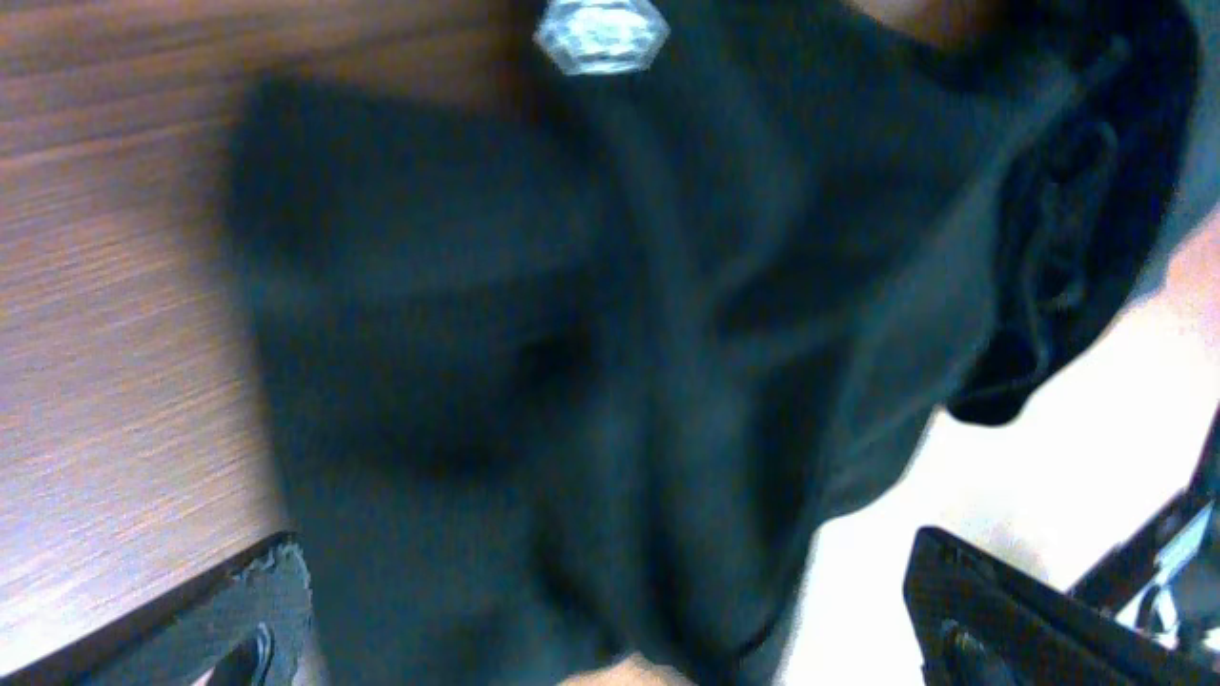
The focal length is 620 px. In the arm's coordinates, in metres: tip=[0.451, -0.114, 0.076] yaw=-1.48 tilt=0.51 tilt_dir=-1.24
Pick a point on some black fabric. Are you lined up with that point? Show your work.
Black fabric: at (630, 315)
Going straight down, the gripper lands at: (462, 384)
Gap right in the picture: about 0.045 m
Gap up in the picture: about 0.016 m
Picture right, in the arm's axes = (cos(yaw), sin(yaw)) = (cos(-1.48), sin(-1.48)) = (0.091, -0.996)
Picture up, in the arm's axes = (-sin(yaw), cos(yaw)) = (0.996, 0.091)
Move = gap right * picture right + gap up * picture up = 0.045 * (0.091, -0.996) + 0.016 * (0.996, 0.091) = (0.020, -0.043) m
Goal = tip + move = (0.451, -0.114) + (0.020, -0.043) = (0.471, -0.157) m
Length of the move = sqrt(0.020^2 + (-0.043)^2) = 0.047 m
Lined up (within 0.02 m)? 0.047 >= 0.02, so no
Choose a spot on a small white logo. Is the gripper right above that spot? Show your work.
Small white logo: at (603, 37)
Going straight down, the gripper lands at: (462, 384)
Gap right in the picture: about 0.039 m
Gap up in the picture: about 0.085 m
Picture right, in the arm's axes = (cos(yaw), sin(yaw)) = (cos(-1.48), sin(-1.48)) = (0.091, -0.996)
Picture up, in the arm's axes = (-sin(yaw), cos(yaw)) = (0.996, 0.091)
Move = gap right * picture right + gap up * picture up = 0.039 * (0.091, -0.996) + 0.085 * (0.996, 0.091) = (0.088, -0.031) m
Goal = tip + move = (0.451, -0.114) + (0.088, -0.031) = (0.539, -0.145) m
Length of the move = sqrt(0.088^2 + (-0.031)^2) = 0.093 m
Lined up (within 0.02 m)? 0.093 >= 0.02, so no
